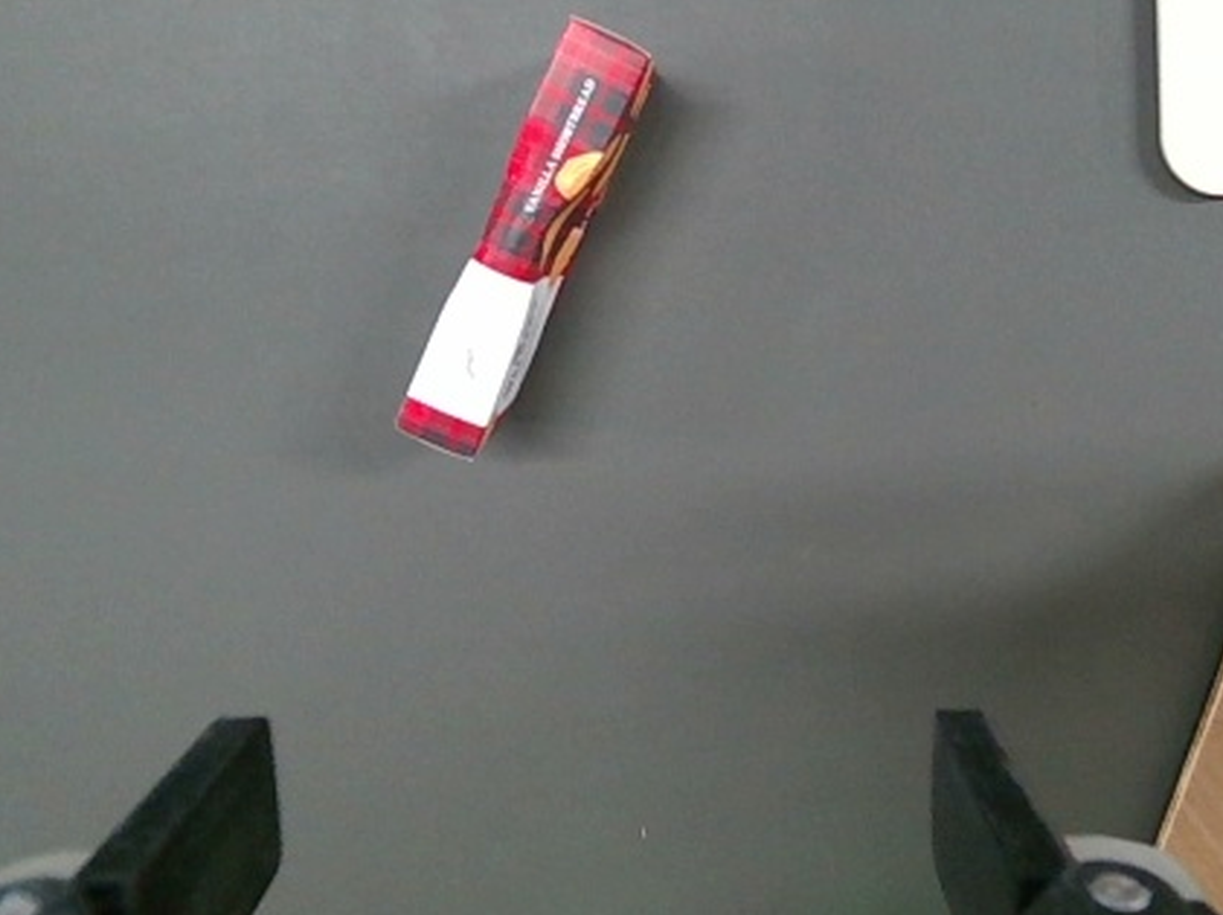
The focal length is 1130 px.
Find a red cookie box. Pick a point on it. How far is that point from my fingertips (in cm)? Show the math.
Where the fingertips would meet: pixel (595, 721), depth ≈ 16.3 cm
Red cookie box: pixel (527, 268), depth ≈ 52.2 cm
Forward = object depth − fingertip depth = 52.2 − 16.3 = 35.9 cm
Right of the fingertips ≈ -5.8 cm
Down from the fingertips ≈ -9.5 cm
Total distance = √(forward² + right² + down²) = √(35.9² + (-5.8)² + (-9.5)²) = 37.6 cm
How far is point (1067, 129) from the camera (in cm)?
61.7
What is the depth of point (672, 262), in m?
0.626
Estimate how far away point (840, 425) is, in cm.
64.1
